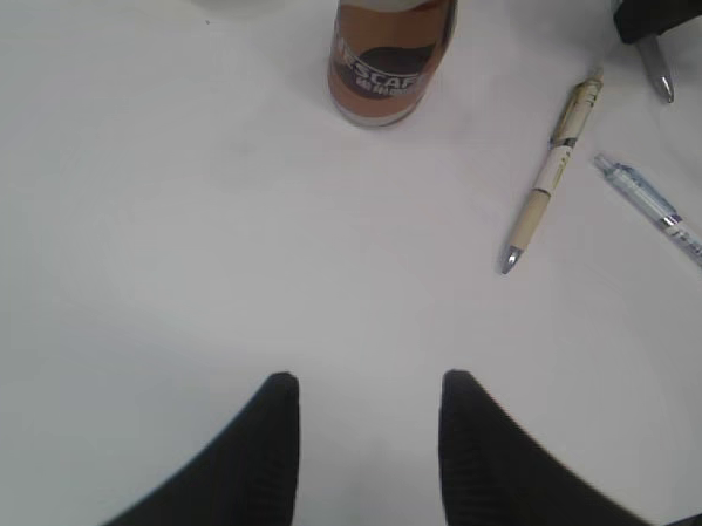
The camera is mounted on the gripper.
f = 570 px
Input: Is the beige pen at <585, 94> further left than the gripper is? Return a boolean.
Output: false
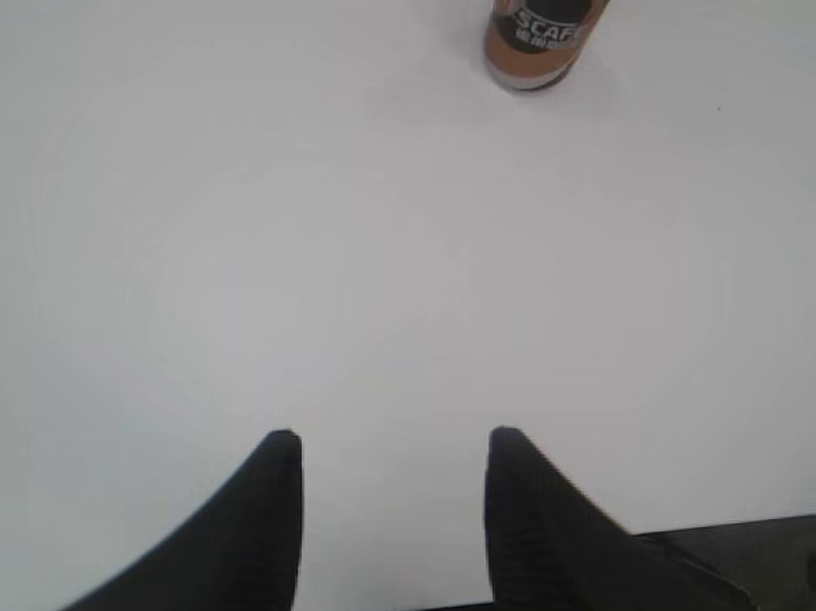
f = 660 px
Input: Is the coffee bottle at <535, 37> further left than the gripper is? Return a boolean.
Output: false
